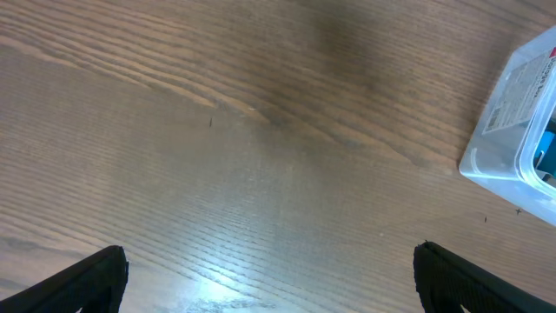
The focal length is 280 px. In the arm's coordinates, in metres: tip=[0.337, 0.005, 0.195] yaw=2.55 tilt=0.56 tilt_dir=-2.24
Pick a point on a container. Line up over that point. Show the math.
Container: pixel (506, 163)
Going straight down, the gripper lands at: (269, 209)
Error right in the picture ≈ 0.200 m
Error up in the picture ≈ 0.045 m
Picture right, in the arm's axes = (cos(yaw), sin(yaw)) = (cos(2.55), sin(2.55)) = (-0.830, 0.558)
Picture up, in the arm's axes = (-sin(yaw), cos(yaw)) = (-0.558, -0.830)
Move = error right × picture right + error up × picture up = 0.200 × (-0.830, 0.558) + 0.045 × (-0.558, -0.830) = (-0.191, 0.074) m
New position = tip + move = (0.337, 0.005) + (-0.191, 0.074) = (0.146, 0.079) m
Distance to move = √((-0.191)² + 0.074²) = 0.205 m
Lined up before moving (within 0.02 m)? 0.205 ≥ 0.02, so no
